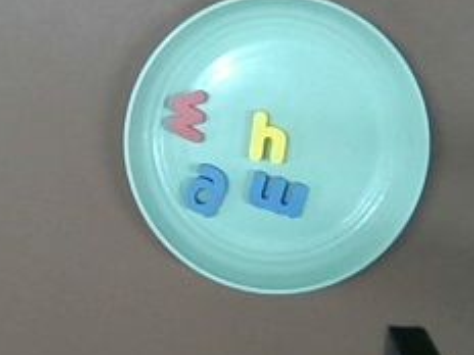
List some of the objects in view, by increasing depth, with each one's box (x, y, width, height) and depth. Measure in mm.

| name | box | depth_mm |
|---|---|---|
| blue letter a | [247, 171, 62, 47] | 535 |
| red letter | [165, 90, 43, 53] | 540 |
| blue letter a | [182, 163, 47, 55] | 543 |

